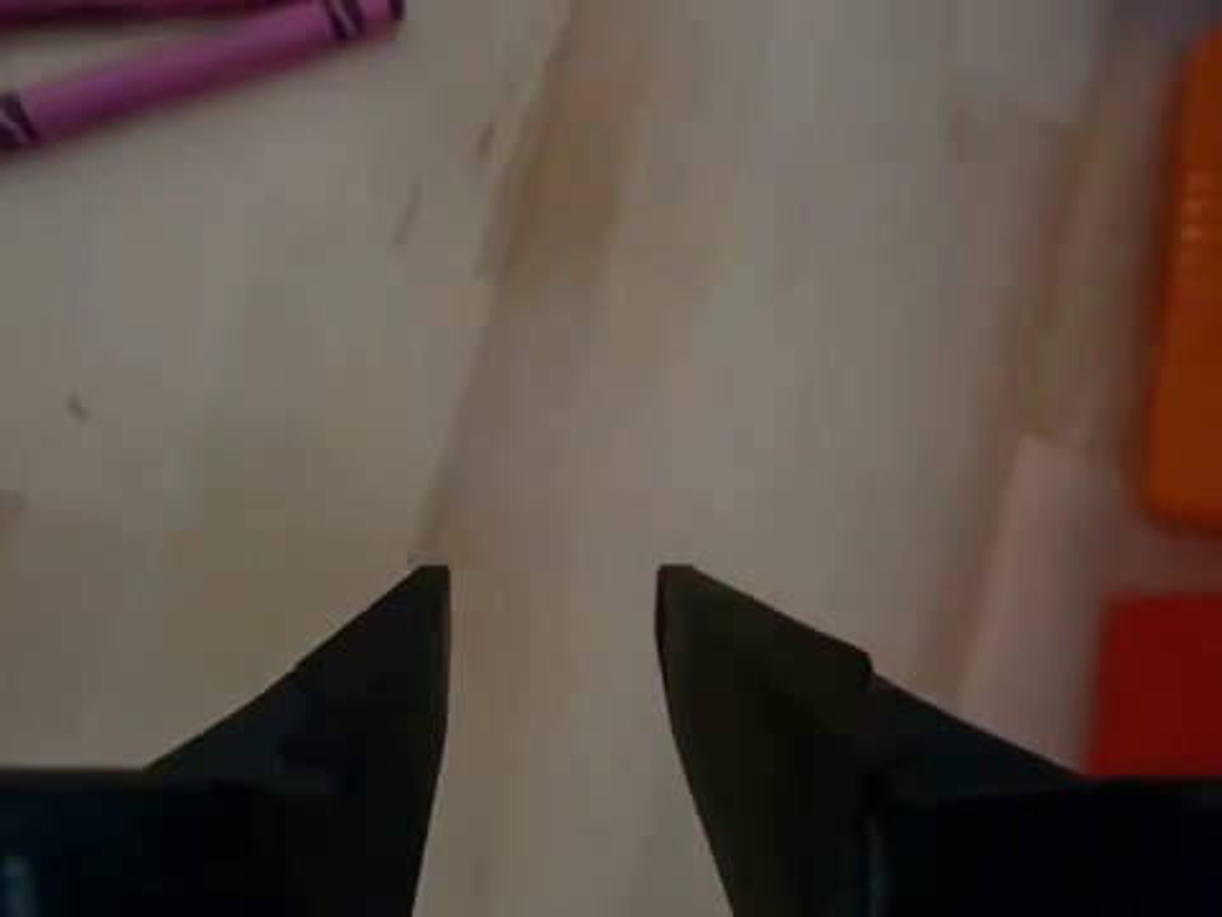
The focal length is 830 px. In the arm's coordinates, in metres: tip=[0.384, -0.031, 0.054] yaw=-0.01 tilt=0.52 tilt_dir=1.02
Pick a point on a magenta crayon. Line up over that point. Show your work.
Magenta crayon: pixel (11, 123)
Spot straight below the gripper: (466, 587)
Offset right in the picture ~ -0.081 m
Offset up in the picture ~ 0.078 m
Picture right, in the arm's axes = (cos(yaw), sin(yaw)) = (cos(-0.01), sin(-0.01)) = (1.000, -0.010)
Picture up, in the arm's axes = (-sin(yaw), cos(yaw)) = (0.010, 1.000)
Move = offset right * picture right + offset up * picture up = -0.081 * (1.000, -0.010) + 0.078 * (0.010, 1.000) = (-0.080, 0.079) m
New position = tip + move = (0.384, -0.031) + (-0.080, 0.079) = (0.304, 0.048) m
Distance to move = sqrt((-0.080)**2 + 0.079**2) = 0.112 m
Lined up before moving (within 0.02 m)? 0.112 >= 0.02, so no
